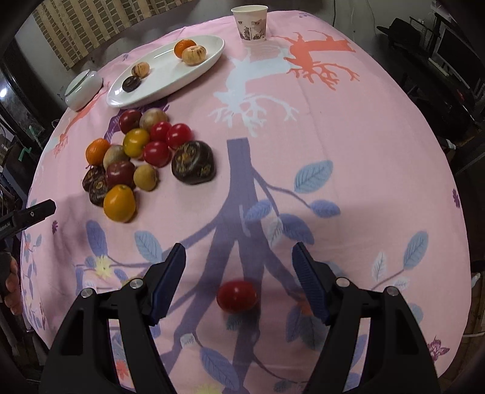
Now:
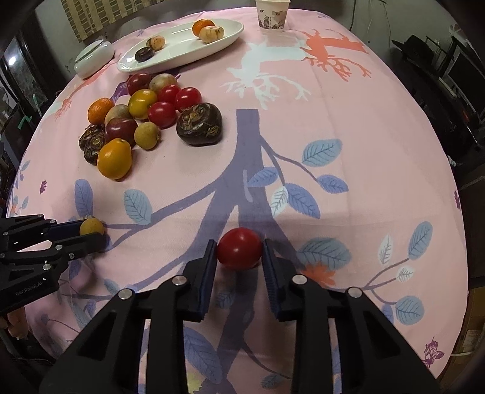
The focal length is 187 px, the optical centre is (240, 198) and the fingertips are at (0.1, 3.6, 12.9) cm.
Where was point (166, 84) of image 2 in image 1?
[156, 121]
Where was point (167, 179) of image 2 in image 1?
[171, 219]
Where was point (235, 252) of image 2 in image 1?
[236, 291]
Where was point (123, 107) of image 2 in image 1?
[119, 148]
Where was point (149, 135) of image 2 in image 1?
[147, 178]
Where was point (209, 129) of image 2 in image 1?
[202, 169]
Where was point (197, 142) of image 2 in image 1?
[193, 181]
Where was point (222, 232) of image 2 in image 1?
[226, 267]
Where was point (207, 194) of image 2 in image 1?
[209, 232]
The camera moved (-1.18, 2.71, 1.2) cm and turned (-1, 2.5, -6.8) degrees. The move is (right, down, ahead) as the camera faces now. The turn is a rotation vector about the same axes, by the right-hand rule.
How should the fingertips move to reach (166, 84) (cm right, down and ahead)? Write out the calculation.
In image 1: (156, 121)
Lens distortion: too large to triangulate
Depth: about 19.0 cm
Right of the camera: about -9.3 cm
Down from the camera: about -14.4 cm
Offset = (right, down, depth) - fingertips = (-9.3, -14.4, 19.0) - (0.1, 3.6, 12.9) = (-9.4, -18.0, 6.1) cm
Would closing now pinch that exact spot? no
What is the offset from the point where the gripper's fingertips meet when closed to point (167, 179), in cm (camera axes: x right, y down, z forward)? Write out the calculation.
In image 1: (171, 219)
Lens distortion: too large to triangulate
Depth: about 16.4 cm
Right of the camera: about -6.8 cm
Down from the camera: about -1.8 cm
Offset = (right, down, depth) - fingertips = (-6.8, -1.8, 16.4) - (0.1, 3.6, 12.9) = (-6.9, -5.4, 3.5) cm
Would closing now pinch that exact spot? no
